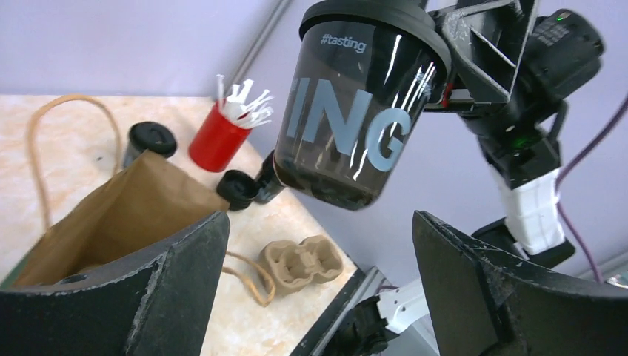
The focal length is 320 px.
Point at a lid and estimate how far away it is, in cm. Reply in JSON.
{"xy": [151, 137], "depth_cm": 59.7}
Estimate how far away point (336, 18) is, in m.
0.162
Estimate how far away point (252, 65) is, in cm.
101.6
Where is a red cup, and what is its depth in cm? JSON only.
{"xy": [218, 140], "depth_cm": 74.7}
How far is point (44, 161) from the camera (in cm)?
55.0
